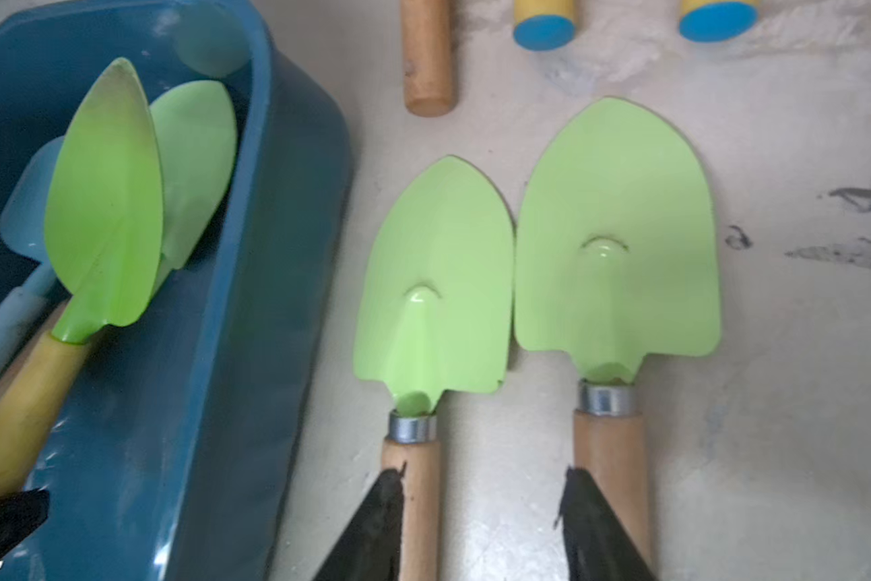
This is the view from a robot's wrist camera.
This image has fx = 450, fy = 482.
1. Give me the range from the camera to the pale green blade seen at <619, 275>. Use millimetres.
Maybe 159 millimetres.
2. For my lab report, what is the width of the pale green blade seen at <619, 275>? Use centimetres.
Just about 7.2 centimetres.
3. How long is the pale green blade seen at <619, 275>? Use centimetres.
I'd guess 10.2 centimetres.
